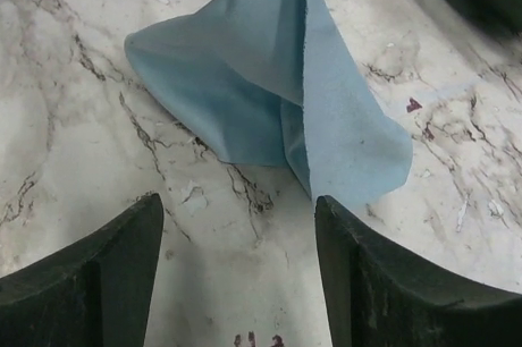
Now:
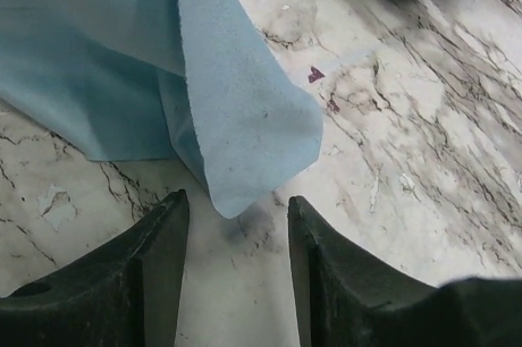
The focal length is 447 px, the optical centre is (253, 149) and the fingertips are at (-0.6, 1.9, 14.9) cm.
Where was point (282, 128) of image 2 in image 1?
[376, 153]
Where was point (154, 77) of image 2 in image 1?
[278, 103]
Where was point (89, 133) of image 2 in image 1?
[221, 140]
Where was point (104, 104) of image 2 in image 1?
[236, 120]
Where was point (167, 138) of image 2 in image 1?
[282, 151]
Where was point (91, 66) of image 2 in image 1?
[228, 92]
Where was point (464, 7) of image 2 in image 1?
out of view
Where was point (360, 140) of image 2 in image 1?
[451, 166]
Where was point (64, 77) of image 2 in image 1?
[210, 97]
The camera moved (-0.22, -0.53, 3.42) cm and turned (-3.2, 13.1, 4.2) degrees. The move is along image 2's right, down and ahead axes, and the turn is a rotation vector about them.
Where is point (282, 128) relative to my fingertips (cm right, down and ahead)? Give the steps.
In image 1: (376, 153)
Lens distortion: small
Without the rotation = (376, 153) rotated by (3.2, -13.1, -4.2) degrees = (270, 123)
Shift in x = 270 - 282 = -12 px
Pixels from centre = 270 - 253 = 17 px
Depth = (focal length * move right - pixels from centre * move ahead) / shift = (447 * (-0.22) - 17 * 3.42) / (-12) = (-98.34 - 58.14) / (-12) = -156.48 / (-12) = 13.0 cm
Right of the camera = (x - centre x) * depth / focal length = (282 - 253) * 13.0 / 447 = 0.8 cm
Down from the camera = (y - centre y) * depth / focal length = (128 - 149) * 13.0 / 447 = -0.6 cm
From the fingertips = (right, down, depth) - fingertips = (0.8, -0.6, 13.0) - (-0.6, 1.9, 14.9) = (1.4, -2.5, -1.9) cm
If I closed now, would that point be between the fingertips? no
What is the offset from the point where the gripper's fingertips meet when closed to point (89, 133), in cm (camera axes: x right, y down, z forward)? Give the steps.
In image 1: (221, 140)
Lens distortion: small
Without the rotation = (221, 140) rotated by (3.2, -13.1, -4.2) degrees = (113, 120)
Shift in x = 113 - 89 = 24 px
Pixels from centre = 113 - 253 = -140 px
Depth = (focal length * move right - pixels from centre * move ahead) / shift = (447 * (-0.22) - (-140) * 3.42) / 24 = (-98.34 - (-478.8)) / 24 = 380.46 / 24 = 15.9 cm
Right of the camera = (x - centre x) * depth / focal length = (89 - 253) * 15.9 / 447 = -5.8 cm
Down from the camera = (y - centre y) * depth / focal length = (133 - 149) * 15.9 / 447 = -0.6 cm
From the fingertips = (right, down, depth) - fingertips = (-5.8, -0.6, 15.9) - (-0.6, 1.9, 14.9) = (-5.2, -2.5, 1.0) cm
If I closed now, would that point be between the fingertips? no
